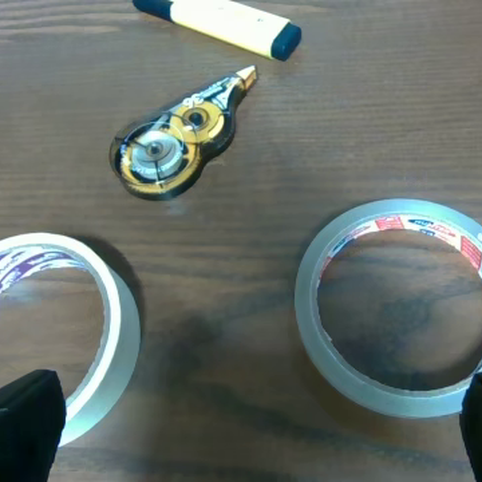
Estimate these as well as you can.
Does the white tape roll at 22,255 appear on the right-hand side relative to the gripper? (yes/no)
No.

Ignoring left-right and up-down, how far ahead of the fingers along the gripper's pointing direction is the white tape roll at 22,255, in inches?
Around 4.1 inches.

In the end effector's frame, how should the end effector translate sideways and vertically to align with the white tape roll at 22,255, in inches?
Left by 4.3 inches, down by 0.8 inches.

